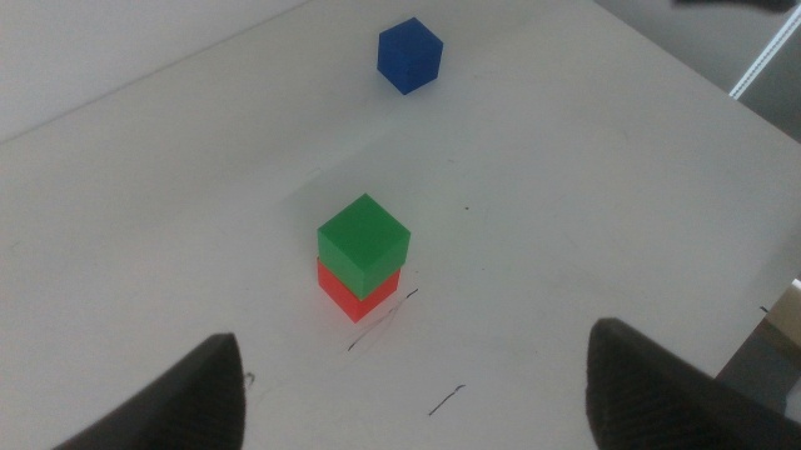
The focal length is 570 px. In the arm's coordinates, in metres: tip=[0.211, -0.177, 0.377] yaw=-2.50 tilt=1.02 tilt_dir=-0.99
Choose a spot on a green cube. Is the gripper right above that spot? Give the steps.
Green cube: pixel (362, 241)
Spot straight below the gripper: below the image
Error right in the image: about -0.014 m
Error up in the image: about 0.192 m
Image right, in the arm's axes = (cos(yaw), sin(yaw)) = (cos(-2.50), sin(-2.50)) = (-0.801, -0.598)
Image up, in the arm's axes = (-sin(yaw), cos(yaw)) = (0.598, -0.801)
Move = error right * image right + error up * image up = -0.014 * (-0.801, -0.598) + 0.192 * (0.598, -0.801) = (0.126, -0.145) m
Goal = tip + move = (0.211, -0.177) + (0.126, -0.145) = (0.337, -0.322) m
Distance to move = sqrt(0.126^2 + (-0.145)^2) = 0.192 m
Lined up (within 0.02 m)? 0.192 >= 0.02, so no
